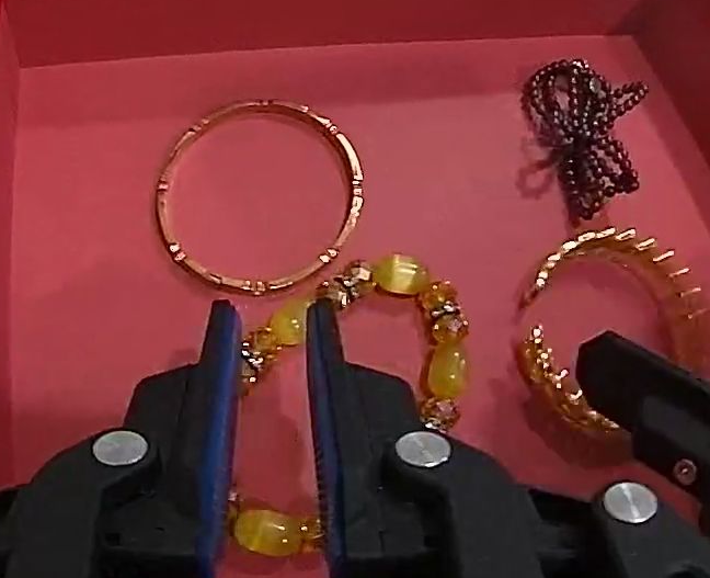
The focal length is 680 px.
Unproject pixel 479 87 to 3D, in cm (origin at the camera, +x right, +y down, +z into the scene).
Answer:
(4.2, -6.4, 21.1)

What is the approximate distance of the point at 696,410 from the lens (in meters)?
0.11

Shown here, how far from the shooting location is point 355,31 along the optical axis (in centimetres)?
20.2

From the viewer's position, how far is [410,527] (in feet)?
0.25

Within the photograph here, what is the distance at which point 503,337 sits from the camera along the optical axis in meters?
0.18

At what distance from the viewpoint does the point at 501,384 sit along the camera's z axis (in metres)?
0.17

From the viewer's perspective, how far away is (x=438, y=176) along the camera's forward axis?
19.4cm

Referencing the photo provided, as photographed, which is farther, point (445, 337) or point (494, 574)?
point (445, 337)

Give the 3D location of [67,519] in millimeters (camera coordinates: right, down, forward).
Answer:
(-30, 26, 65)

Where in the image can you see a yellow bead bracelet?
(443, 364)

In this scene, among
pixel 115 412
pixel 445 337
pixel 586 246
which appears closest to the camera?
pixel 115 412

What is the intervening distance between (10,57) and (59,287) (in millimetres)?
69

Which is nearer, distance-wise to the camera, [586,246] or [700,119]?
[586,246]

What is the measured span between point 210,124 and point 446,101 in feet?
0.24

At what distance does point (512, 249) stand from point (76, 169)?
124mm

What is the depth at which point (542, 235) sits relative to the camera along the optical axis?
193 mm

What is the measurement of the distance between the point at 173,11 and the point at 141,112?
0.03 metres

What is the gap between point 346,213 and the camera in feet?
0.60
